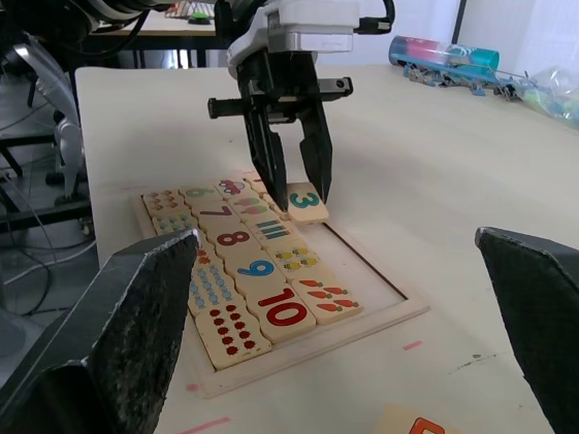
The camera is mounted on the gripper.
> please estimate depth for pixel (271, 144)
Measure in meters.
Pixel (271, 144) sits about 0.272 meters away.
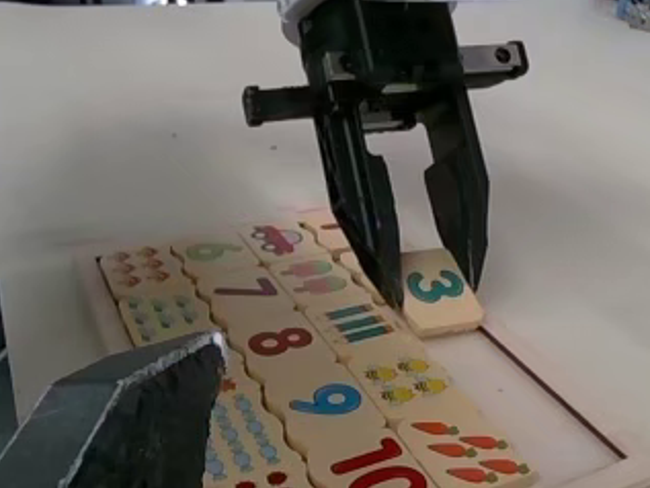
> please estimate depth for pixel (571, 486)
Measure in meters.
Pixel (571, 486) sits about 0.209 meters away.
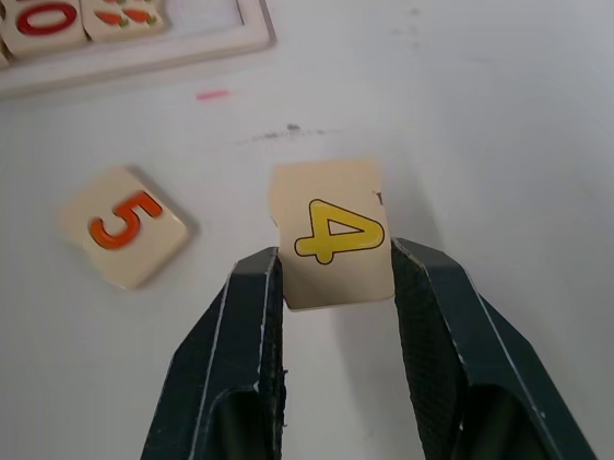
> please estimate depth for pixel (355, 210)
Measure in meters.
Pixel (355, 210) sits about 0.102 meters away.
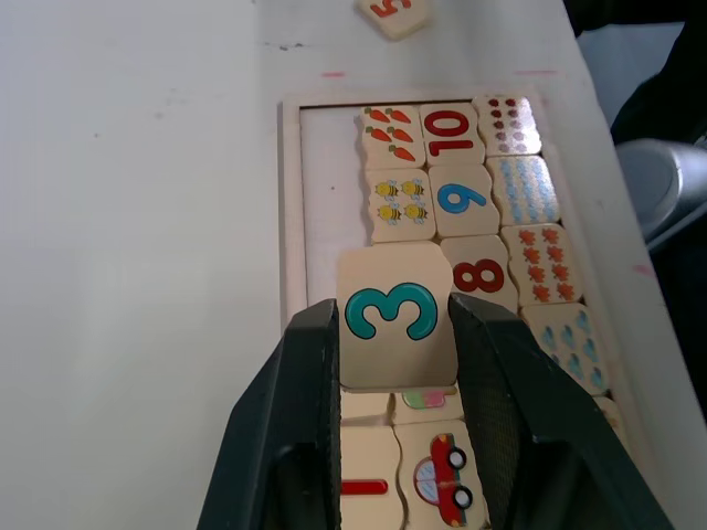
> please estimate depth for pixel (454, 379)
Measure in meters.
Pixel (454, 379) sits about 0.093 meters away.
